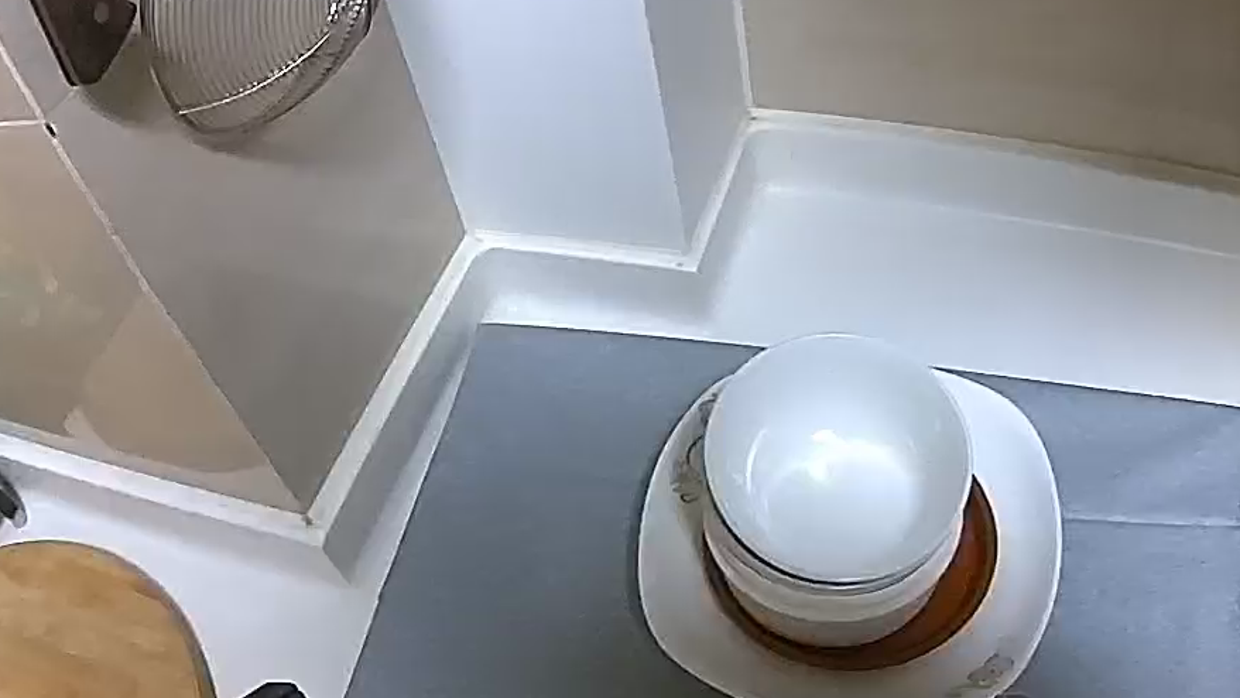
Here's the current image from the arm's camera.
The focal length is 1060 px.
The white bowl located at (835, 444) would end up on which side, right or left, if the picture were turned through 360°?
right
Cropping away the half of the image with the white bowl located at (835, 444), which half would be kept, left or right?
left
